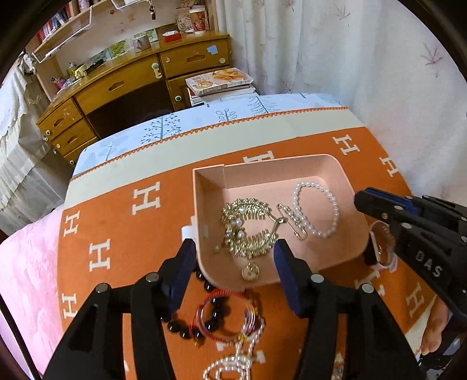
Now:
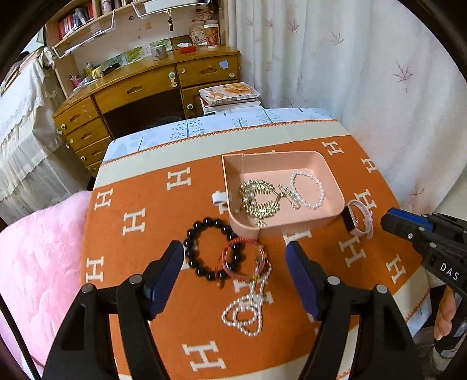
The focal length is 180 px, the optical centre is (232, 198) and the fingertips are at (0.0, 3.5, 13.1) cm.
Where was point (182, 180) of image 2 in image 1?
[150, 201]
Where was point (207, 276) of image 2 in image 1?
[181, 334]
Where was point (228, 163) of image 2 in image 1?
[204, 178]
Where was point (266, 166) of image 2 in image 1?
[260, 176]
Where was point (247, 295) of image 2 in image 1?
[232, 355]
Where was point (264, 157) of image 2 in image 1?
[255, 166]
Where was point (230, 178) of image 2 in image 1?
[209, 197]
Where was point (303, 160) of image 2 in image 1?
[310, 165]
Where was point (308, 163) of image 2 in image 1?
[317, 169]
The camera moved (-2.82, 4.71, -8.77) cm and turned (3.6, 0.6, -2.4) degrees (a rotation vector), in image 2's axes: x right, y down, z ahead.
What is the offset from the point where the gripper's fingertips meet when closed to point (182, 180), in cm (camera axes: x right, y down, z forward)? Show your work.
Match in image 1: (150, 201)
Lens distortion: too large to triangulate
Depth ≈ 32.5 cm
Right of the camera ≈ -9.2 cm
Down from the camera ≈ -3.3 cm
From the fingertips = (right, down, depth) - fingertips = (-9.2, -3.3, 32.5) - (0.0, 3.5, 13.1) = (-9.2, -6.8, 19.4) cm
Between the fingers? no
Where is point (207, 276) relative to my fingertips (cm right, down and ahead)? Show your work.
Match in image 1: (181, 334)
Lens distortion: too large to triangulate
Depth ≈ 22.2 cm
Right of the camera ≈ -3.3 cm
Down from the camera ≈ 10.4 cm
From the fingertips = (right, down, depth) - fingertips = (-3.3, 10.4, 22.2) - (0.0, 3.5, 13.1) = (-3.3, 6.9, 9.1) cm
Between the fingers? no
